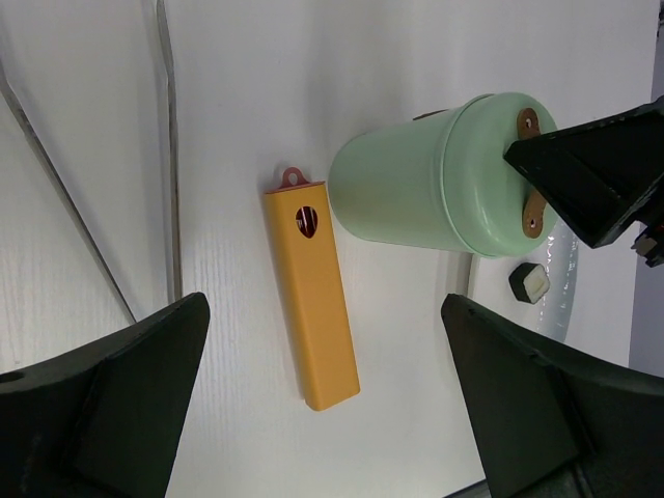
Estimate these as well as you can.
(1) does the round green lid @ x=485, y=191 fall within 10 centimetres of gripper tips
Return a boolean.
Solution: false
